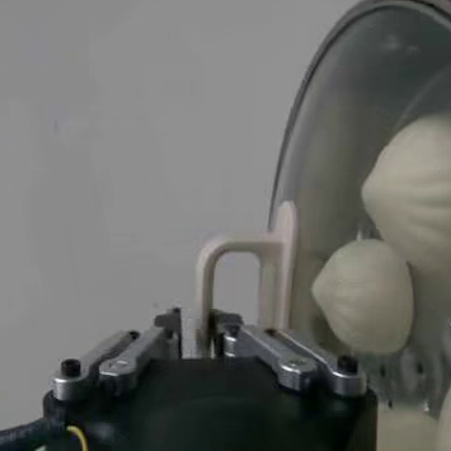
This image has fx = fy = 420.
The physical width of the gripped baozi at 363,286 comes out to 60 mm.
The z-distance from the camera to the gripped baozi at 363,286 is 257 mm.
